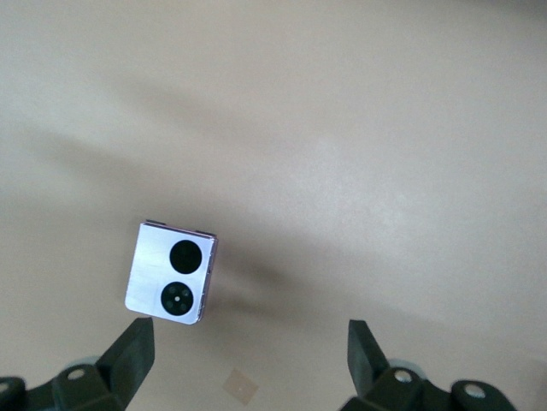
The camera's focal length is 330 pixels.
Query: Grasp planning: width of the phone?
Result: 7.6 cm.
Query: Give me the range from the camera to the phone.
Result: 31.3 cm.
